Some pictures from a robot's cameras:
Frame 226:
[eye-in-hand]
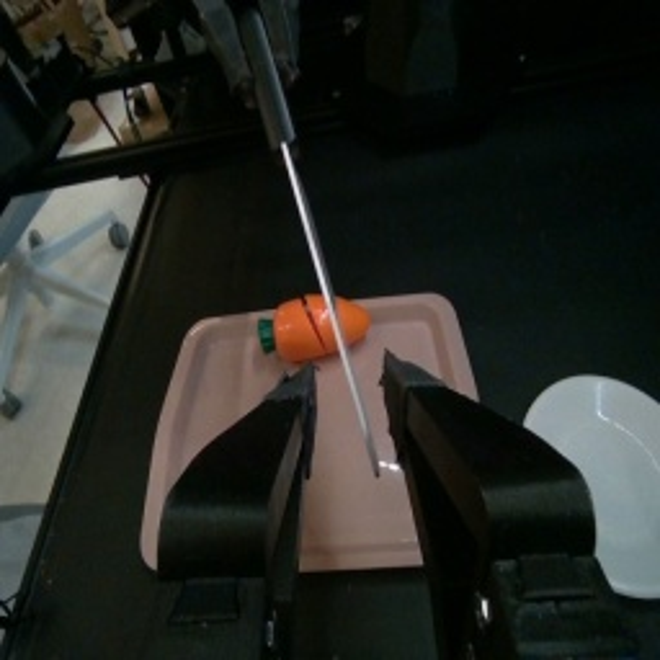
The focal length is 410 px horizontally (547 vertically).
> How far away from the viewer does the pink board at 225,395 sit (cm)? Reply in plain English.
The camera is 32.8 centimeters from the pink board at 225,395.
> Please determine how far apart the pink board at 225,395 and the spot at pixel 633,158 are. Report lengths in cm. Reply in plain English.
My estimate is 42.4 centimeters.
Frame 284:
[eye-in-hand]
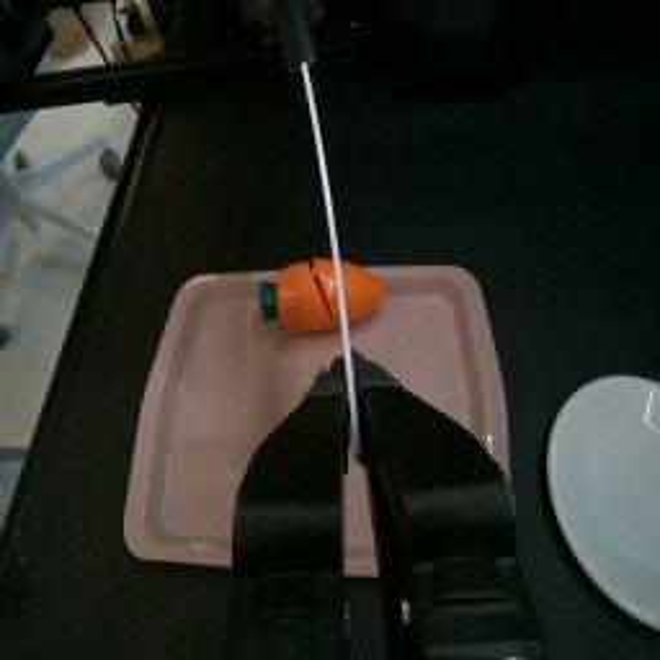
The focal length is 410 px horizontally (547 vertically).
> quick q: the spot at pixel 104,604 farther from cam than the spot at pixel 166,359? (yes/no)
No
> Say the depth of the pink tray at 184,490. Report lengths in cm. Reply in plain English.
Maybe 25.9 centimeters.
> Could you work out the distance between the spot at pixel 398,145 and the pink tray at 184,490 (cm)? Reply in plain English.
About 29.2 centimeters apart.
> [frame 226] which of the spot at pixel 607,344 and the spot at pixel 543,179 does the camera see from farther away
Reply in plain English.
The more distant is the spot at pixel 543,179.
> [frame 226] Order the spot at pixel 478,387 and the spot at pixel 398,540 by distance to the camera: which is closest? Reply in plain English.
The spot at pixel 398,540 is closer.
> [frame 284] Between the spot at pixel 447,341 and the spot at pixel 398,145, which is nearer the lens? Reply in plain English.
The spot at pixel 447,341 is closest.
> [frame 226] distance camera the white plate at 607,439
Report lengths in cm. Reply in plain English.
It's about 25.7 centimeters away.
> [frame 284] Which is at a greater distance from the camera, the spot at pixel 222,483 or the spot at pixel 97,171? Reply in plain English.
The spot at pixel 97,171, it's more distant.
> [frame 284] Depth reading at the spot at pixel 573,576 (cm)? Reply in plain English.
About 21.4 centimeters.
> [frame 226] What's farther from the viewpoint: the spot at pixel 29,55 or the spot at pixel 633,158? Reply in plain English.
The spot at pixel 29,55 lies farther out.
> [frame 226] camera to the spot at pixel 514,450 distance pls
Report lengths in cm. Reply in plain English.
Somewhere near 8.5 centimeters.
